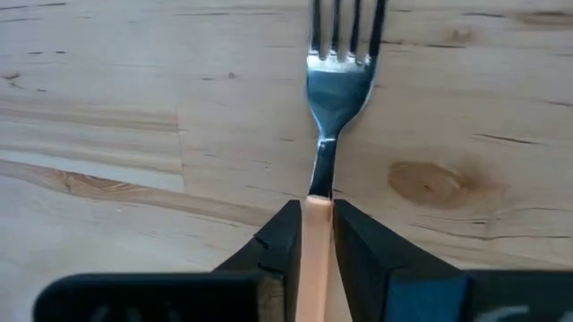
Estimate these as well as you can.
Q: Measured from the camera, is the fork located at (339, 81) farther than point (96, 95)? Yes or no?
A: No
Q: Point (423, 55) is how far from the camera (inches)? Tell me briefly.
A: The z-distance from the camera to point (423, 55) is 3.7 inches.
Q: I want to know how far point (458, 243) is from the camera. I need it in inches. Tell me briefly.
A: Point (458, 243) sits 4.3 inches from the camera.
Q: the depth at point (298, 77) (inches)? Answer in a sentence.
A: From the look of it, point (298, 77) is 4.3 inches from the camera.
Q: Give me the depth of point (539, 91). I need it in inches. Tell me briefly.
A: The camera sees point (539, 91) at a depth of 3.4 inches.
